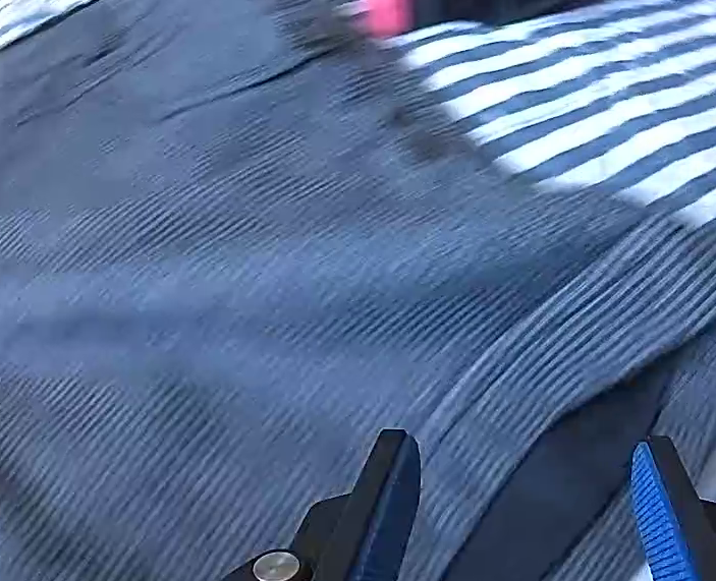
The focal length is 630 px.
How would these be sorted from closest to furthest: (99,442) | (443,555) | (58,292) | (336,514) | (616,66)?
(336,514) → (443,555) → (99,442) → (58,292) → (616,66)

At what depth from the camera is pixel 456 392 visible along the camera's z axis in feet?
0.607

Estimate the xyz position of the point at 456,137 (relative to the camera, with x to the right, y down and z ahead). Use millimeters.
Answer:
(39, -63, 253)

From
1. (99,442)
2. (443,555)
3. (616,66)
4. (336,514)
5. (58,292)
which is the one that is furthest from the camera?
(616,66)

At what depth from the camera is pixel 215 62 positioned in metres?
0.290

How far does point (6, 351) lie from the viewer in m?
0.211

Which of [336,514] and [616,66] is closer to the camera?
[336,514]

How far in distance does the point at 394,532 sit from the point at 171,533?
105 millimetres

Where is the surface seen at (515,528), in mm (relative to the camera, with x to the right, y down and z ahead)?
(42, 67, 164)

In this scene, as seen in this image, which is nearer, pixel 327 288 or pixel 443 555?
pixel 443 555

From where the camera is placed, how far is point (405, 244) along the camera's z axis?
0.722 feet

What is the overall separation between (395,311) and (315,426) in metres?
0.046

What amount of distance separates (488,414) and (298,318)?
7.0 cm

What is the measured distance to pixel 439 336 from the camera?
0.197 m

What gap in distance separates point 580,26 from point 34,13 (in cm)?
33.1

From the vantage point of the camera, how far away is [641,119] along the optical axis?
0.849 ft

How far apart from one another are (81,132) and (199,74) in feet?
0.205

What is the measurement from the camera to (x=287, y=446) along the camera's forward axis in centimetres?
18.5

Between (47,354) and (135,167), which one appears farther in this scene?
(135,167)

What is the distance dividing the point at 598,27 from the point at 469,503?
0.257 metres

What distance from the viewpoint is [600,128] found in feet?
0.834

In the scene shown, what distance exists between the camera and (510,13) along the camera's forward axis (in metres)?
0.306

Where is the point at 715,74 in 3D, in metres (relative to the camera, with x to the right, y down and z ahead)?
(0.183, -0.117, 0.279)
